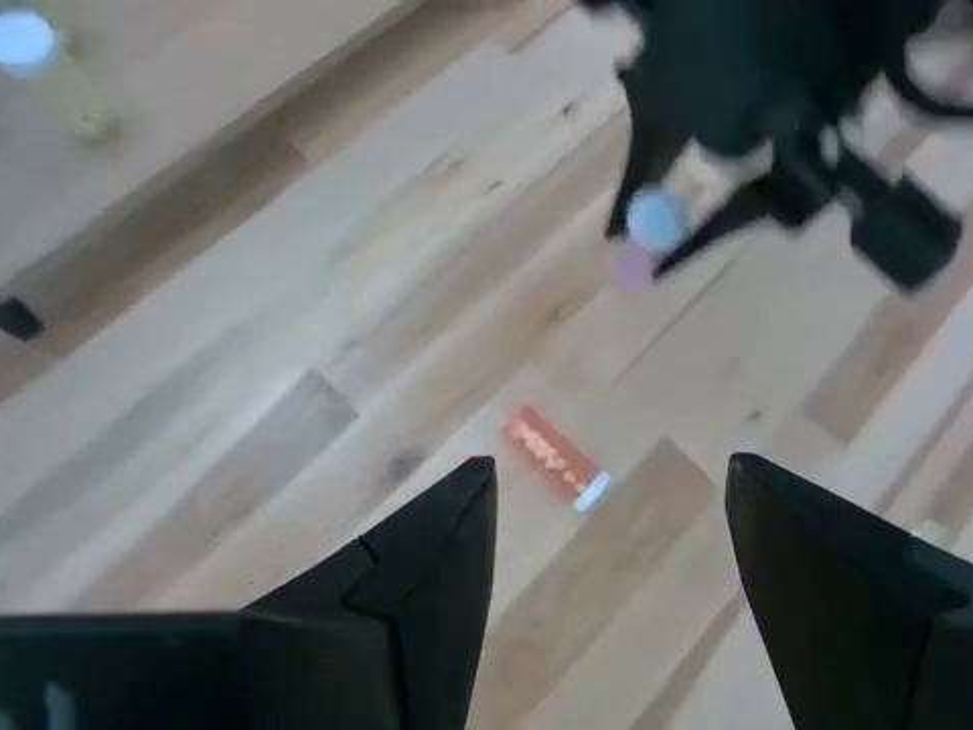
Query: What move do the gripper fingers need, in their own frame, to reach the white cap at (x=21, y=37)? Measure in inches. No need to be exact. Positive means right and up and forward.
Result: -9, 4, 8
